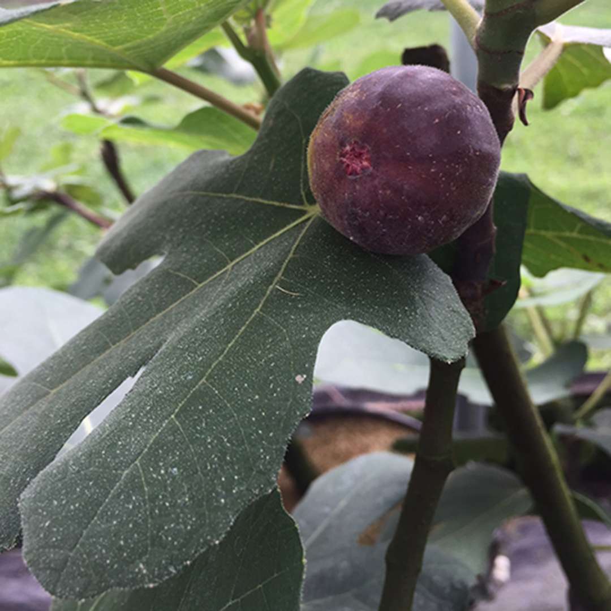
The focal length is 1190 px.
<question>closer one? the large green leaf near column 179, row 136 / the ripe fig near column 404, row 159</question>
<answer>The ripe fig</answer>
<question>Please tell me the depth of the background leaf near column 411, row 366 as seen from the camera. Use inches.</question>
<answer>19.5 inches</answer>
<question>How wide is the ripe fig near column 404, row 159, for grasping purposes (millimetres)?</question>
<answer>43 millimetres</answer>
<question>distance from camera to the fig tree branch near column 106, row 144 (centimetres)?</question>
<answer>57.0 centimetres</answer>
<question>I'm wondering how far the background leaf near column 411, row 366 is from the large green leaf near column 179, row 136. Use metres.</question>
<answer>0.148 metres</answer>
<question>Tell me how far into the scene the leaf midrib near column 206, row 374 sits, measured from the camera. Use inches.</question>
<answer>10.6 inches</answer>
